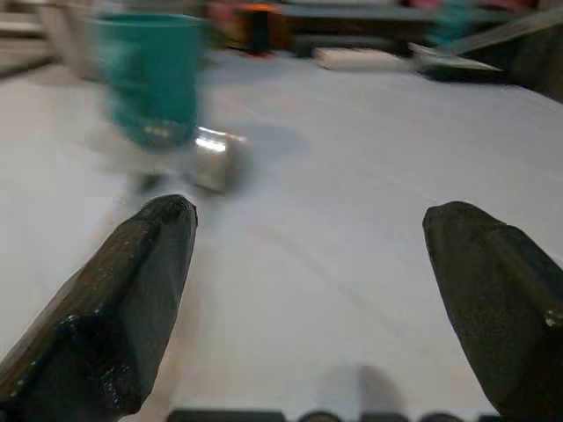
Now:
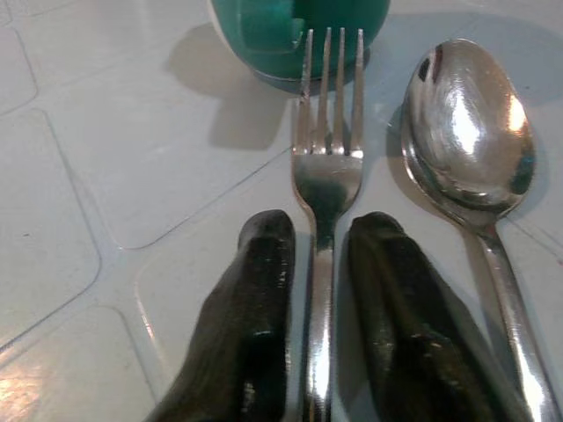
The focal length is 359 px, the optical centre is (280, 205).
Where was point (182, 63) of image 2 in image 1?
[98, 147]
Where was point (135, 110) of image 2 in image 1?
[66, 164]
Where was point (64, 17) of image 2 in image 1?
[37, 130]
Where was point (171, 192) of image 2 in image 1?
[74, 189]
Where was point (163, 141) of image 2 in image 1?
[76, 174]
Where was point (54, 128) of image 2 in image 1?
[19, 170]
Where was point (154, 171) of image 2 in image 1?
[68, 184]
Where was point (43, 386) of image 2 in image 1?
out of view
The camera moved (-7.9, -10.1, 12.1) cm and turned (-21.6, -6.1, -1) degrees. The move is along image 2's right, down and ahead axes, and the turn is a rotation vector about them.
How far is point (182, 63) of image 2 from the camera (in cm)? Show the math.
Match in image 1: (98, 147)
Lens distortion: small
With the camera's turn undone = (98, 147) rotated by (21.6, 6.1, 1) degrees = (124, -5)
Parallax in y = -5 - 63 = -68 px
Pixels from centre = -5 - 205 = -210 px
Depth = (focal length * move down - pixels from centre * move ahead) / parallax = (359 * (-10.1) - (-210) * 12.1) / (-68) = (-3625.9 - (-2541)) / (-68) = -1084.9 / (-68) = 16.0 cm
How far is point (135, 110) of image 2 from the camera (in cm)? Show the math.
Match in image 1: (66, 164)
Lens distortion: small
With the camera's turn undone = (66, 164) rotated by (21.6, 6.1, 1) degrees = (95, 17)
Parallax in y = 17 - 110 = -93 px
Pixels from centre = 17 - 205 = -188 px
Depth = (focal length * move down - pixels from centre * move ahead) / parallax = (359 * (-10.1) - (-188) * 12.1) / (-93) = (-3625.9 - (-2274.8)) / (-93) = -1351.1 / (-93) = 14.5 cm
